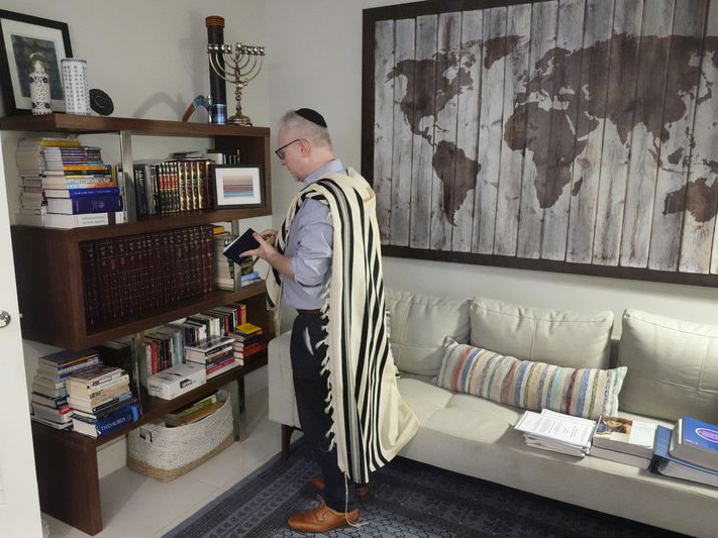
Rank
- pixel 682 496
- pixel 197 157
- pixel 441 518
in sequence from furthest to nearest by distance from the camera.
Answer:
pixel 197 157, pixel 441 518, pixel 682 496

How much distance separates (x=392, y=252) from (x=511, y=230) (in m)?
0.69

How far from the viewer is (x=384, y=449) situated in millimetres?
2338

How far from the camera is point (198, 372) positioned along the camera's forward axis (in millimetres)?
2749

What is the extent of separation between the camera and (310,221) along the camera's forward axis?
2.12 meters

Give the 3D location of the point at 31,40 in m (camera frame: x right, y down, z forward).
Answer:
(-1.28, -0.89, 2.29)

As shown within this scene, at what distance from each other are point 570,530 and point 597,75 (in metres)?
1.95

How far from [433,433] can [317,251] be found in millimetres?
913

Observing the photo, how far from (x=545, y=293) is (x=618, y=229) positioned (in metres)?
0.47

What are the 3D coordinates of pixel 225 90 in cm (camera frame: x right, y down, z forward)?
(-69, -92, 301)

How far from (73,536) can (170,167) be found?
1.59 metres

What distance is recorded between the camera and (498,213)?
292cm

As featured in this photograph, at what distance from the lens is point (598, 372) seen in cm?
244

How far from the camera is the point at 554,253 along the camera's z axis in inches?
111

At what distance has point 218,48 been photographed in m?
2.88

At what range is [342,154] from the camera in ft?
11.1

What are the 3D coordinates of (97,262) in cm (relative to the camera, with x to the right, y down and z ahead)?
(-104, -2, 232)

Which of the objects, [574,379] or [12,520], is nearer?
[12,520]

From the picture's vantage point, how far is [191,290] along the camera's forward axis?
2.78 m

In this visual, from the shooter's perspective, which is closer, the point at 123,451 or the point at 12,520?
the point at 12,520

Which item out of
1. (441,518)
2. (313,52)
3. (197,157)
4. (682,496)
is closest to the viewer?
(682,496)

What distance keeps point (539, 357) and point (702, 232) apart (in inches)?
34.7

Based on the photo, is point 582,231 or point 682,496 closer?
point 682,496
